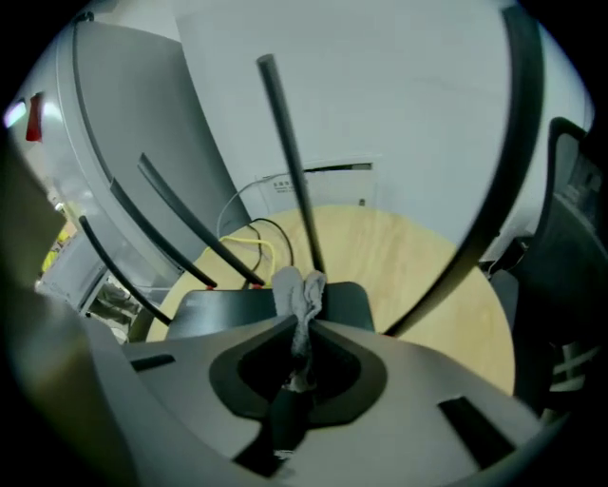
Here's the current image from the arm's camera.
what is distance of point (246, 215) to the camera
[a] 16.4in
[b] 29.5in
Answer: [b]
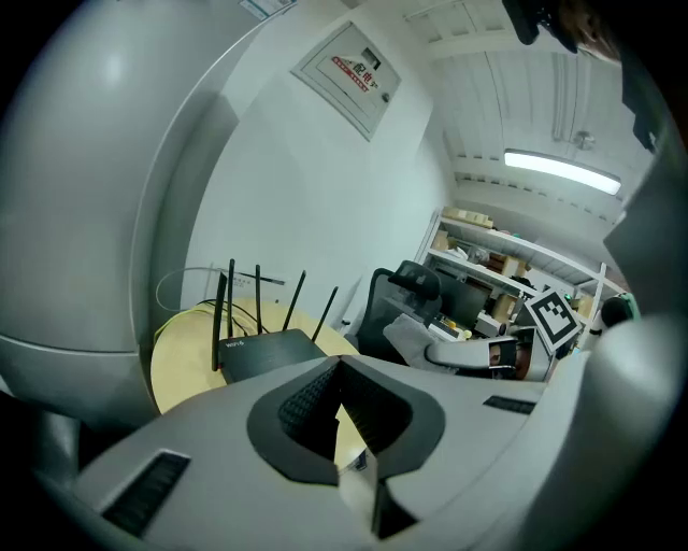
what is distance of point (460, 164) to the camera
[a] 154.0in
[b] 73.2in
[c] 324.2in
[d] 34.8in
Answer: [b]
